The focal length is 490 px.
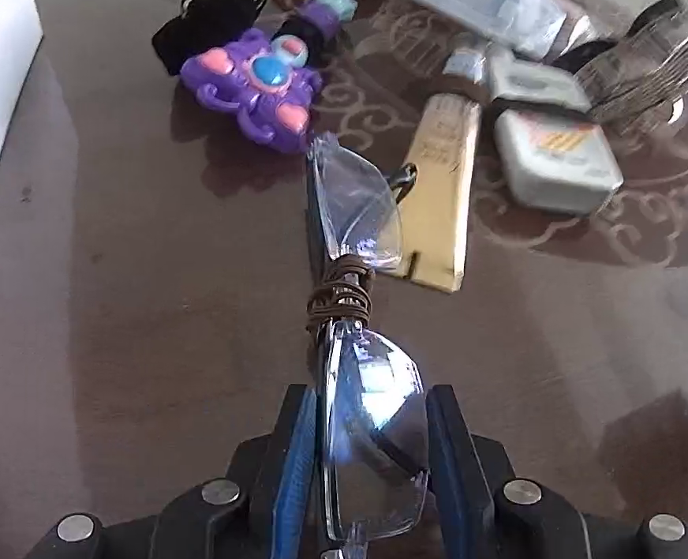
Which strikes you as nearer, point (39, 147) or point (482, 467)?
point (482, 467)

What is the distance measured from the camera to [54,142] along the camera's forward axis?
193 mm

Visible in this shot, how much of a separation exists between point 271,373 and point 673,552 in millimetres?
116

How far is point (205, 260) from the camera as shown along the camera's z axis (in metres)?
0.163

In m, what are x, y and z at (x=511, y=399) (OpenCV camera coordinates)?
(0.052, 0.038, 0.142)

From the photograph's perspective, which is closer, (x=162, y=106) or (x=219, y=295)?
(x=219, y=295)

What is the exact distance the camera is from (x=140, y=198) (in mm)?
177

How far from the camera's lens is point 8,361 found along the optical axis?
0.136 m

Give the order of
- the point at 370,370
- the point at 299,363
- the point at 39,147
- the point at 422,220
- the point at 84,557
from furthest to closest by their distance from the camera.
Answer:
the point at 39,147 > the point at 422,220 > the point at 299,363 > the point at 370,370 > the point at 84,557

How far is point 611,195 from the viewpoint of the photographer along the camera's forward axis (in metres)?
0.175

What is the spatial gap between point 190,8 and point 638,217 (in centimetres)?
22.0

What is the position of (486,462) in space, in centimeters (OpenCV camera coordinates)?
(2.7, 3.6, 8.7)

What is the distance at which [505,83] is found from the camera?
20.5cm

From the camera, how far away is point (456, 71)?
0.198 meters

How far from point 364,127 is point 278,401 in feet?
0.409

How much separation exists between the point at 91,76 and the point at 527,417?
260 mm

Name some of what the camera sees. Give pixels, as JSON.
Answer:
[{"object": "clear glasses", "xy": [358, 275]}]

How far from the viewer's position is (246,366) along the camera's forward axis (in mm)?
144
